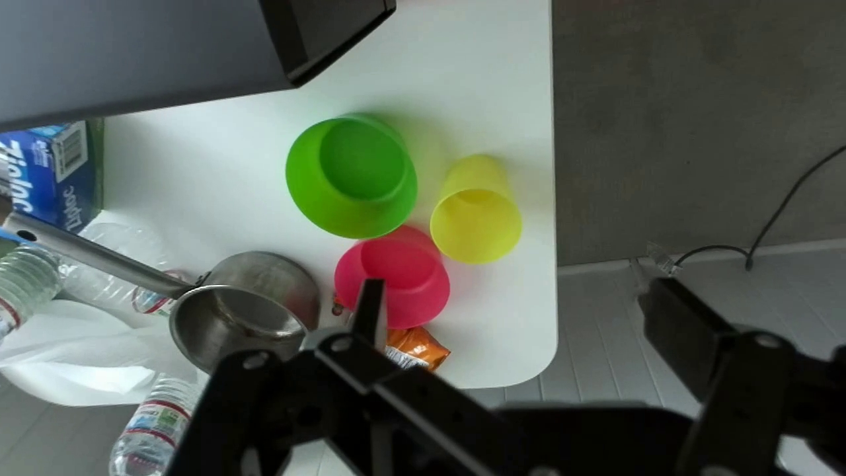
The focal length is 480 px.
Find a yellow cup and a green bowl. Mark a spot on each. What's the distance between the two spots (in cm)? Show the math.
Yellow cup: at (476, 217), depth ~ 47.4 cm
Green bowl: at (353, 176), depth ~ 47.8 cm
Gap in the image plane ~ 12.8 cm
Depth gap = 47.8 - 47.4 = 0.4 cm
Total distance = sqrt(gap in the image plane**2 + depth gap**2) = sqrt(12.8**2 + 0.4**2) = 12.8 cm
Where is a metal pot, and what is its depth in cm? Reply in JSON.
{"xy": [283, 283], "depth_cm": 50.2}
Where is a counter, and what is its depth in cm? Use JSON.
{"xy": [488, 100], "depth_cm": 42.4}
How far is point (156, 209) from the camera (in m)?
0.521
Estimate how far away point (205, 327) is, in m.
0.557
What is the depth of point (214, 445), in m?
0.084
